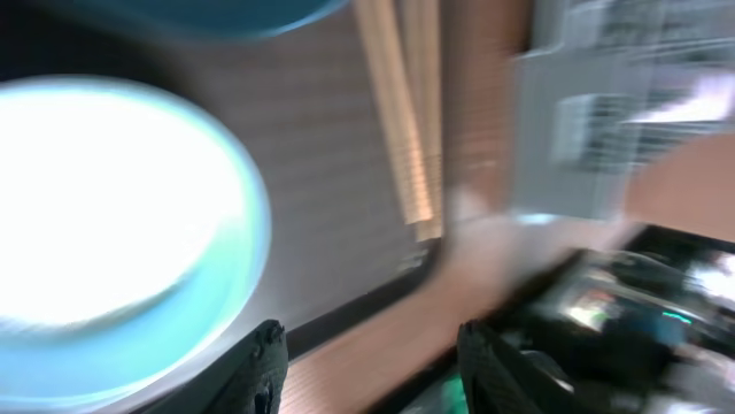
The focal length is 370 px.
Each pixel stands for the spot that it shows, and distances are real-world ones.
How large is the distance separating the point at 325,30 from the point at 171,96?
0.095 m

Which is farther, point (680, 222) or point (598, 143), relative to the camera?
point (680, 222)

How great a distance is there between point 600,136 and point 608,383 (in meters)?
0.244

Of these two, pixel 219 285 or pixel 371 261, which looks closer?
pixel 219 285

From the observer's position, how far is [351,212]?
10.42 inches

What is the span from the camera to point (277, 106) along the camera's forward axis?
21.1cm

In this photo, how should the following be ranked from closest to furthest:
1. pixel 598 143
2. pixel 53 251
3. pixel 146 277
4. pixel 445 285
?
pixel 53 251, pixel 146 277, pixel 598 143, pixel 445 285

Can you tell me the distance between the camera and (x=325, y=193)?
0.247 meters

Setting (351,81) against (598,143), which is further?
(598,143)

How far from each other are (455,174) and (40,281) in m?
0.280

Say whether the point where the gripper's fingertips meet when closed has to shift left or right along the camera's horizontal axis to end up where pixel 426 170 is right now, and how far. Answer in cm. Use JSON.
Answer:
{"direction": "right", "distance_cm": 4.5}

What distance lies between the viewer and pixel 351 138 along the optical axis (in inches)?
9.80

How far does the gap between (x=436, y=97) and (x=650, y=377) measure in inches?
12.74

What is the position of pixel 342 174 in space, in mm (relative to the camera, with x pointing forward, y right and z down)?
(252, -19, -22)

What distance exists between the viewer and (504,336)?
431mm

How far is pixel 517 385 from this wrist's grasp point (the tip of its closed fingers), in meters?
0.042

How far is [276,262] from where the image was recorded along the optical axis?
236mm

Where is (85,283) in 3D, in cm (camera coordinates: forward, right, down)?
(16.3, -12.6, 3.4)

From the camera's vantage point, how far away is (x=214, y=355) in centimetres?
22.5

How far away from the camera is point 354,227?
0.269 m

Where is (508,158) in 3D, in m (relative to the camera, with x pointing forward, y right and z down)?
(0.372, 0.138, -0.049)

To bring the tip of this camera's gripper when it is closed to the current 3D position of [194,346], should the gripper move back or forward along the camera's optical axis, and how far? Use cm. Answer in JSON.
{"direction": "forward", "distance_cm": 7.3}

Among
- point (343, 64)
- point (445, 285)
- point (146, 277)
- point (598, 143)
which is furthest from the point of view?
point (445, 285)

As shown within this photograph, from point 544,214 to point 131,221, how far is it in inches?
13.72

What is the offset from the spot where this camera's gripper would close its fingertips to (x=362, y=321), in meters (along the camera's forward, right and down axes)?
(0.189, -0.005, 0.053)

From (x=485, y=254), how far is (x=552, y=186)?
0.314ft

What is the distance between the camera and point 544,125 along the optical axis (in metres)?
0.342
